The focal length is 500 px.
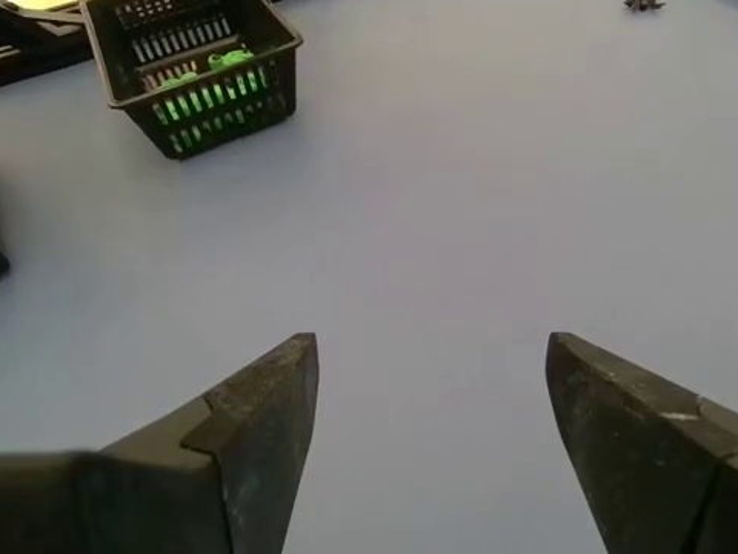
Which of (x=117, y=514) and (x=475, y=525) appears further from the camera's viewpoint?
(x=475, y=525)

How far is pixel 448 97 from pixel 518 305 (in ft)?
0.543

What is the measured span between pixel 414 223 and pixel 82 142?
0.795 feet

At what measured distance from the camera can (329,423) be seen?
202mm

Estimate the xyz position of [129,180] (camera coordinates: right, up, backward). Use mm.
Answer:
(-147, 59, -311)

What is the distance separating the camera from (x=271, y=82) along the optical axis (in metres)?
0.299

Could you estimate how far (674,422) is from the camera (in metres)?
0.065

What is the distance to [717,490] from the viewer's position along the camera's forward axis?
0.058m

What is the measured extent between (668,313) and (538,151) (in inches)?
4.62

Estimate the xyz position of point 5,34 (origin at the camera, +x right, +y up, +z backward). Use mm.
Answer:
(-274, 182, -382)

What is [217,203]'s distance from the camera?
0.289 m

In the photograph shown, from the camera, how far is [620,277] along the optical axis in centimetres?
22.5

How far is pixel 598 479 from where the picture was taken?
0.085 meters

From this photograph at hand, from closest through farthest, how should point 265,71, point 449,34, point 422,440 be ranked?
1. point 422,440
2. point 265,71
3. point 449,34

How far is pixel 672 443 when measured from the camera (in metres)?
0.066

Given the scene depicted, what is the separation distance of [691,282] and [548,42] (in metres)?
0.215

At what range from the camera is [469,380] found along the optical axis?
0.205 meters

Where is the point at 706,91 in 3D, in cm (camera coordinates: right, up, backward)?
(20.8, 11.4, -29.7)

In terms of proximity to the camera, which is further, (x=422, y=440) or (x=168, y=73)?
(x=168, y=73)

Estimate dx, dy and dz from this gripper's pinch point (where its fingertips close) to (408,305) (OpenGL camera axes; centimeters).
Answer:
(0.4, 0.5, -12.2)

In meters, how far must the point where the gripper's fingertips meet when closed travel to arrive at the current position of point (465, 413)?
0.098

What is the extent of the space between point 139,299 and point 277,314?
0.243 feet

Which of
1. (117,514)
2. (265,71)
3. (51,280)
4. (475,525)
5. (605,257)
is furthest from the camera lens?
(265,71)

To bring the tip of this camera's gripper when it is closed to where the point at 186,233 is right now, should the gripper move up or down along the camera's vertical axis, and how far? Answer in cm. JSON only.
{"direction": "up", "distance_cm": 4.2}

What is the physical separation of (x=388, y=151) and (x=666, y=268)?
0.162 metres

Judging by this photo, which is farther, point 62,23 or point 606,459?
point 62,23

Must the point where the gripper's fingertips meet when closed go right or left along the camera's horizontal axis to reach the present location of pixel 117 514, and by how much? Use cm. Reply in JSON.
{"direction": "left", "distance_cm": 3.4}
